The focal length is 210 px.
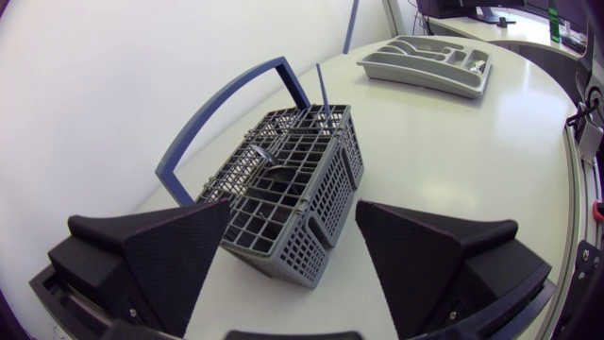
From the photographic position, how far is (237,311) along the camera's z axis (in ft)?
0.75

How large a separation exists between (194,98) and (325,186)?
56.4 cm

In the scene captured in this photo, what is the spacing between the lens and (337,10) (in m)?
0.83

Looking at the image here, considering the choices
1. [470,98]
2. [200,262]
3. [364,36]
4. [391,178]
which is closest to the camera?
[200,262]

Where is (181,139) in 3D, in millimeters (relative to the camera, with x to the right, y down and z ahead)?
(-92, -12, 159)

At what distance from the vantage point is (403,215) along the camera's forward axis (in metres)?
0.07

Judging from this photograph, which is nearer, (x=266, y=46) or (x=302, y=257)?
(x=302, y=257)

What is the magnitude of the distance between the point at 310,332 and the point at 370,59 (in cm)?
65.4

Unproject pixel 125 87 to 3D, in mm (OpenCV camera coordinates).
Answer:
(-489, -196, 463)

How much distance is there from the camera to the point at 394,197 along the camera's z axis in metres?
0.28

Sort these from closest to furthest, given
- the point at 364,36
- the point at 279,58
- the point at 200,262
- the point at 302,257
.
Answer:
the point at 200,262
the point at 302,257
the point at 279,58
the point at 364,36

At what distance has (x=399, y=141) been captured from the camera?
1.147ft

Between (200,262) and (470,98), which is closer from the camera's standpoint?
(200,262)

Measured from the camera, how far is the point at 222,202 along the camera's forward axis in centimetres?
9.7

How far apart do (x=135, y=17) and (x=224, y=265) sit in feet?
2.26

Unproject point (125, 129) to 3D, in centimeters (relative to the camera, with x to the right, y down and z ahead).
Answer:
(-50.7, -7.3, 49.8)

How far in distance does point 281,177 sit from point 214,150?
457 mm

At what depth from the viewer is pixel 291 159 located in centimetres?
23.7

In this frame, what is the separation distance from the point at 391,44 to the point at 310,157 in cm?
60.4

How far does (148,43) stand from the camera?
1.522ft

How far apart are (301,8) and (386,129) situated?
2.175 feet

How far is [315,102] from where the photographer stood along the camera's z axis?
0.58 meters

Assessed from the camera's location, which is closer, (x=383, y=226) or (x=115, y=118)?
(x=383, y=226)
